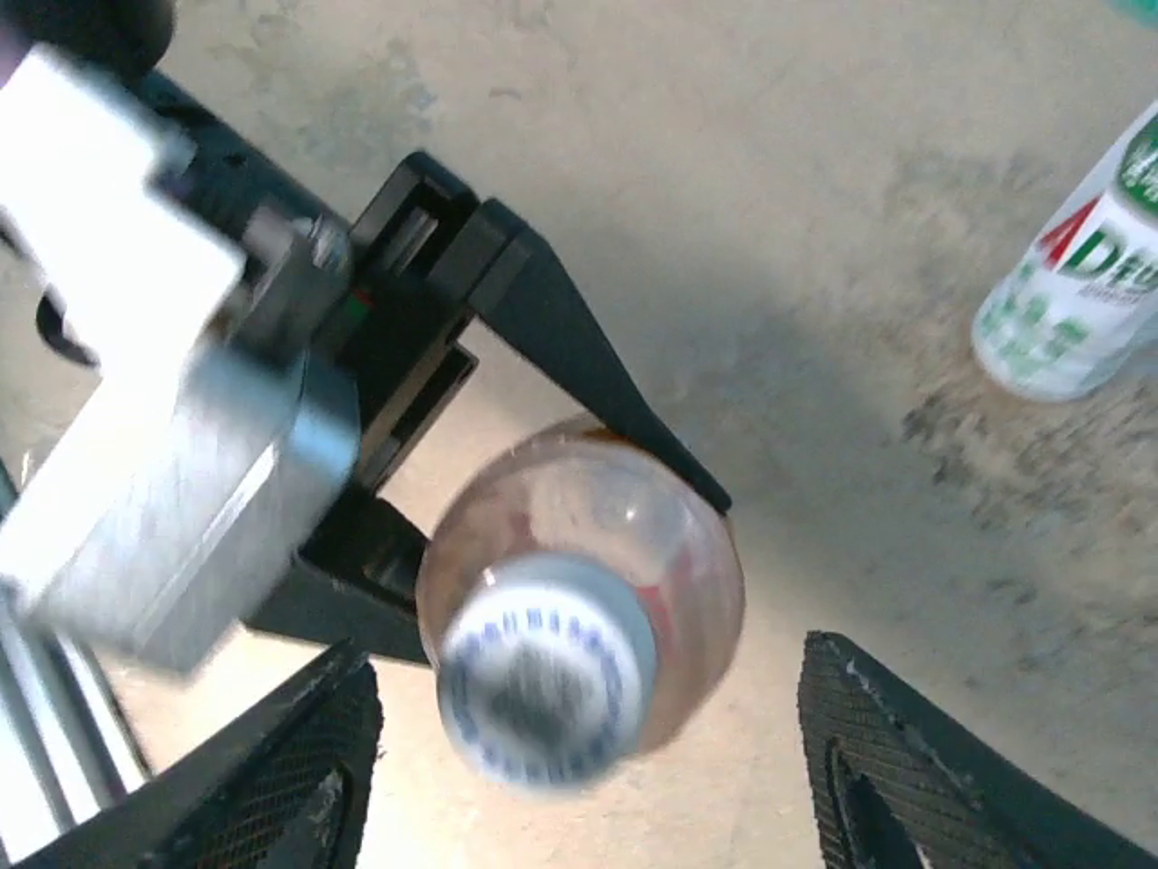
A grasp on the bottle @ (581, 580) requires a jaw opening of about 6.0 centimeters.
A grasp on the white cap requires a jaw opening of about 3.0 centimeters.
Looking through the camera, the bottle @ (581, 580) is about 9.9 centimeters away.
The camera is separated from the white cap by 9.4 centimeters.
